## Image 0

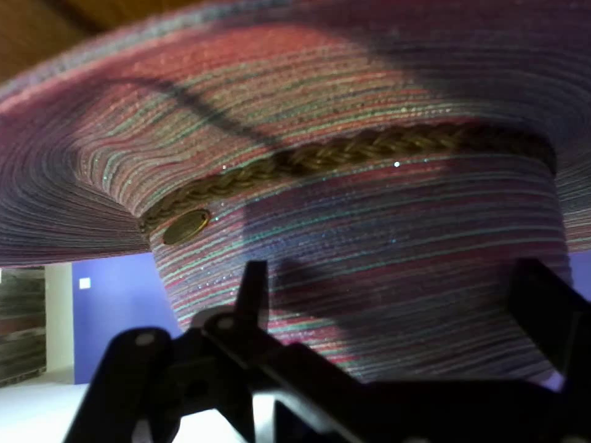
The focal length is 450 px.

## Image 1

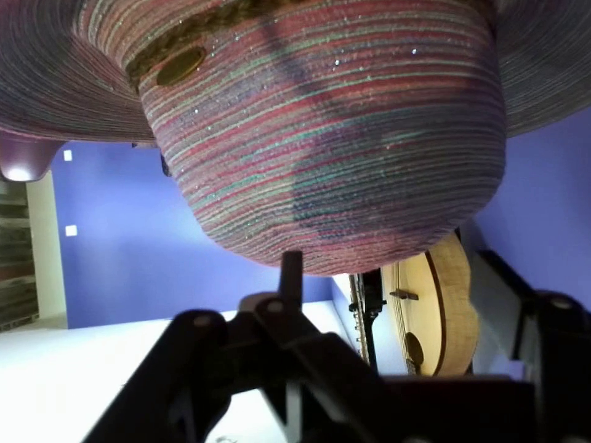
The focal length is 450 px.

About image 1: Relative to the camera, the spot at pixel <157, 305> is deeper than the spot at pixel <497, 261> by 4.694 m.
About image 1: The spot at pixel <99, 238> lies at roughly 4.898 m from the camera.
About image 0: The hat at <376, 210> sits 0.146 m from the camera.
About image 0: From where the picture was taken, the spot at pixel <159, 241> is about 0.179 m away.
